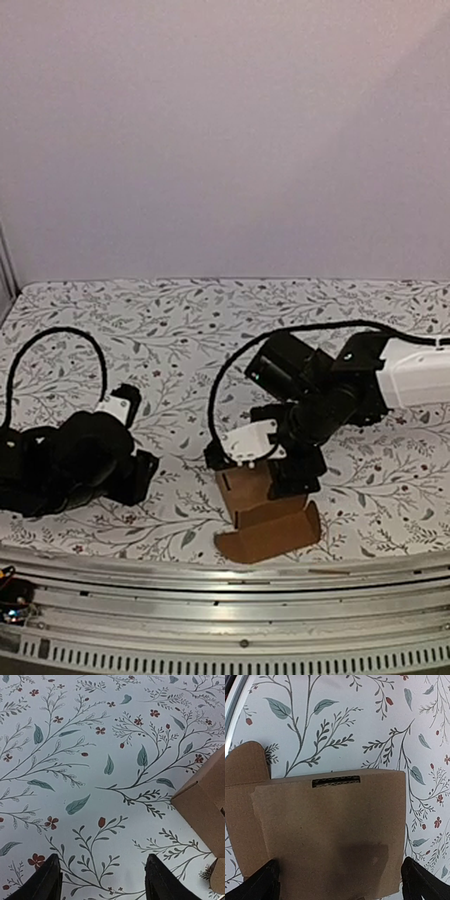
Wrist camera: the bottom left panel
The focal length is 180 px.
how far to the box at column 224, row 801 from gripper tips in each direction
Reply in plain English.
Move the gripper 115 millimetres right, 2 millimetres up and 55 millimetres forward.
